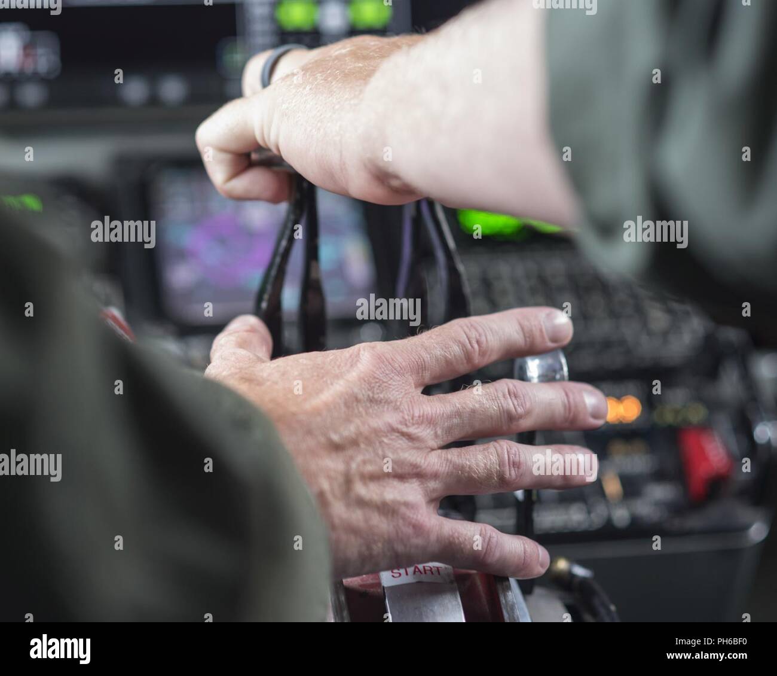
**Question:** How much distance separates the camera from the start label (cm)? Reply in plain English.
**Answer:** In camera coordinates, the start label has a depth of 72.9 centimetres.

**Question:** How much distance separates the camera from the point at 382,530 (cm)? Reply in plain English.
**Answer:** In camera coordinates, the point at 382,530 has a depth of 68.6 centimetres.

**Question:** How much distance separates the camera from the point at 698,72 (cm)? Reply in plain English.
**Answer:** In camera coordinates, the point at 698,72 has a depth of 57.5 centimetres.

